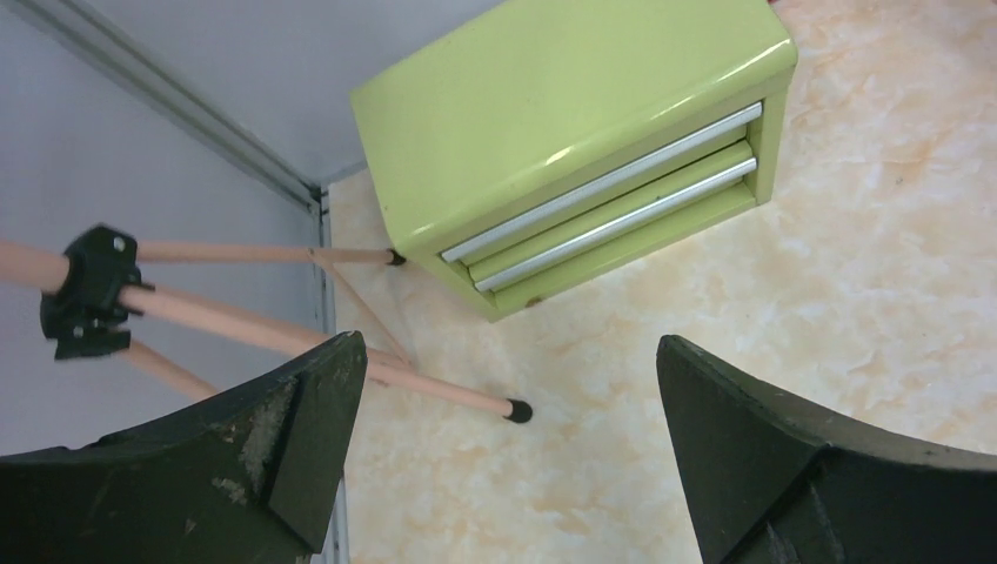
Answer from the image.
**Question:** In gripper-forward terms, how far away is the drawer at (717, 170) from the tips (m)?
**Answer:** The drawer at (717, 170) is 0.233 meters ahead.

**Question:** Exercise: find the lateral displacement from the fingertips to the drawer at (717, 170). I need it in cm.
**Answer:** Probably 16.0 centimeters right.

